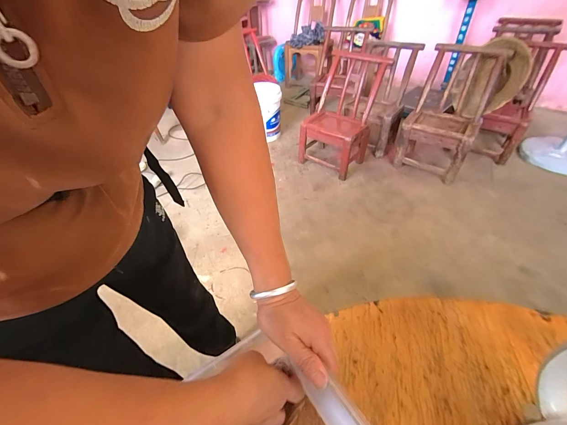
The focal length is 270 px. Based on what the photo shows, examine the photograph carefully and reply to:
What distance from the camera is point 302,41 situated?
2424mm

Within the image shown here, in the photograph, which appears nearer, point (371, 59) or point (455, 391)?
point (455, 391)

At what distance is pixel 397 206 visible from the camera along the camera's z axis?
1542mm

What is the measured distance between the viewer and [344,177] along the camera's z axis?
167.7cm

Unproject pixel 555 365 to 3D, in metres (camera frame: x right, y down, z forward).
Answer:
(0.293, 0.165, 0.286)

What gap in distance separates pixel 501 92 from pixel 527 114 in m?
0.263

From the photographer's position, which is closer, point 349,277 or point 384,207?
point 349,277

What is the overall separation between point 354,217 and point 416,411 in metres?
1.188

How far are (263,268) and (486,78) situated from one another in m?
1.707

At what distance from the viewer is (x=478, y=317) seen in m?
0.432

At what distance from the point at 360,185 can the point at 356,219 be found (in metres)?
0.336

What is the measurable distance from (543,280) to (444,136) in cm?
82.1

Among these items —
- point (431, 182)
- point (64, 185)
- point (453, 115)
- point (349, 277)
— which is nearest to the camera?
point (64, 185)

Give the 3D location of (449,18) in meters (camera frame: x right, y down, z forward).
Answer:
(1.225, -1.426, 1.952)

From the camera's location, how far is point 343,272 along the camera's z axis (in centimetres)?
124.5

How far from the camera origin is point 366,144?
5.830 feet

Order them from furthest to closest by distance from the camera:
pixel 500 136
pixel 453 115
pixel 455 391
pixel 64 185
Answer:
pixel 500 136
pixel 453 115
pixel 455 391
pixel 64 185

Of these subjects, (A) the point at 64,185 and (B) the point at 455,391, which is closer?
(A) the point at 64,185

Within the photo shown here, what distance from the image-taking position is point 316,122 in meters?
1.621

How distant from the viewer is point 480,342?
405 millimetres

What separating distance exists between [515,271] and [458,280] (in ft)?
1.136

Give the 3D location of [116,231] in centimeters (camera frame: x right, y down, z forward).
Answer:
(-20.2, 2.3, 32.1)

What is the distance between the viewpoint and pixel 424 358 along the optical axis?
15.52 inches
